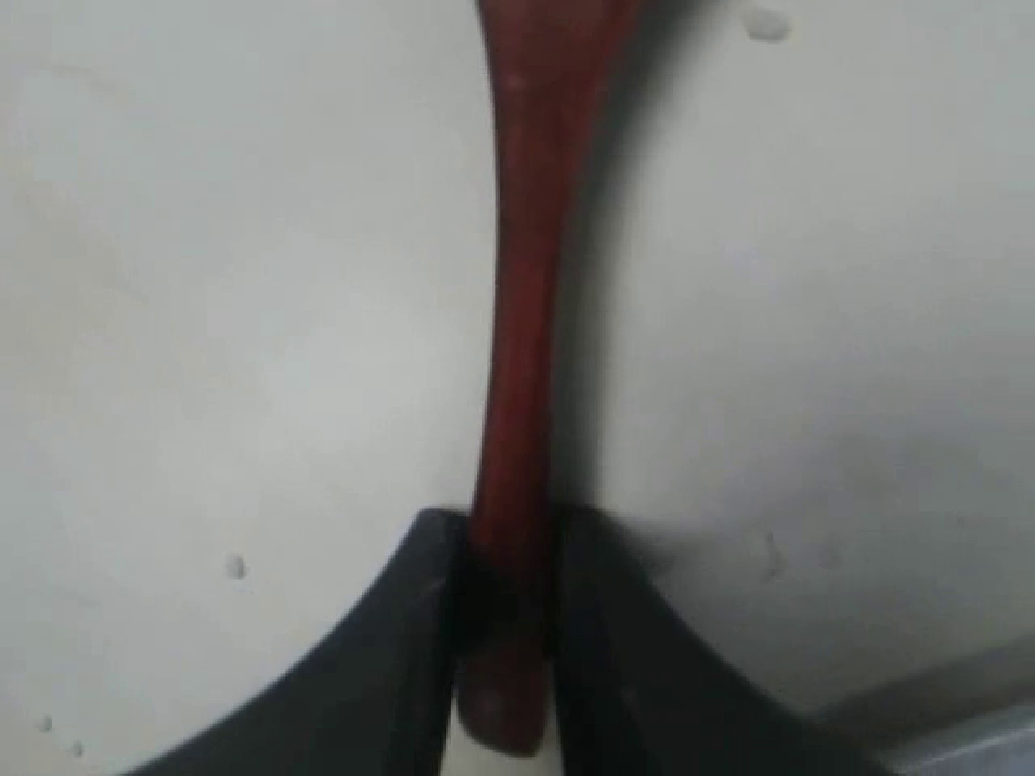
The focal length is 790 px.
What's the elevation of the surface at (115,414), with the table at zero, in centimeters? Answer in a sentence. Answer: Its height is 0.0 centimeters.
